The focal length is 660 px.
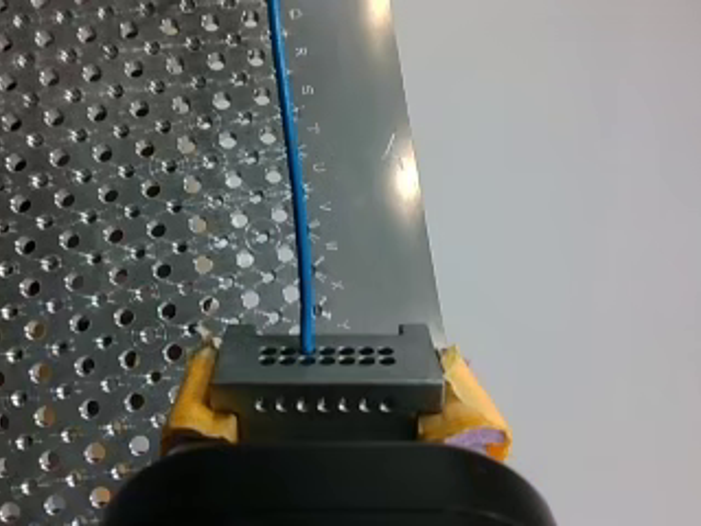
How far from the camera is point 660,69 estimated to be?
0.388 meters

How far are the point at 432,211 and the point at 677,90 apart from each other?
0.528 feet

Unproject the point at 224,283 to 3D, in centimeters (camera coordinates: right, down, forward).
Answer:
(-6.1, 1.0, 31.6)

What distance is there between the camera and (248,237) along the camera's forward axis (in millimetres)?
318

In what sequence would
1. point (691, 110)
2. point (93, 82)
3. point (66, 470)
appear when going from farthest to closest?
point (691, 110) > point (93, 82) > point (66, 470)

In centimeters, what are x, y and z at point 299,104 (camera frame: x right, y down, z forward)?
(-2.6, -8.0, 33.2)

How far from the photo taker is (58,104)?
1.027 feet

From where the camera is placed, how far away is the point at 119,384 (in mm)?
300

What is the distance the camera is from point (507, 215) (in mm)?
364

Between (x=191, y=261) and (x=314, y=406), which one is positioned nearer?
(x=314, y=406)

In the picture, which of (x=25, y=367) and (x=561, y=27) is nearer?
(x=25, y=367)

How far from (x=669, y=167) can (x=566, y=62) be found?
0.083 m

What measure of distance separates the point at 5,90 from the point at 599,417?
344mm

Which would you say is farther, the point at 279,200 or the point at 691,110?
the point at 691,110

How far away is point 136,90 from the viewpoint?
32.0 cm

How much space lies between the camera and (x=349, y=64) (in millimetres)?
339

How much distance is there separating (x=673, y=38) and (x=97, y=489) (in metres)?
0.391

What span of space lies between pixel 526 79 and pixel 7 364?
30.4cm

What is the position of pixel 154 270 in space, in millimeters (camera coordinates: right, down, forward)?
(-94, 4, 310)

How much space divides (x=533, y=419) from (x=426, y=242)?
4.40 inches

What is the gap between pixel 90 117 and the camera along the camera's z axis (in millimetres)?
317

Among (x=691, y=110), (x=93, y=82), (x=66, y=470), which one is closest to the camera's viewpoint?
(x=66, y=470)

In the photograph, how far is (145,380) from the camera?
0.302m
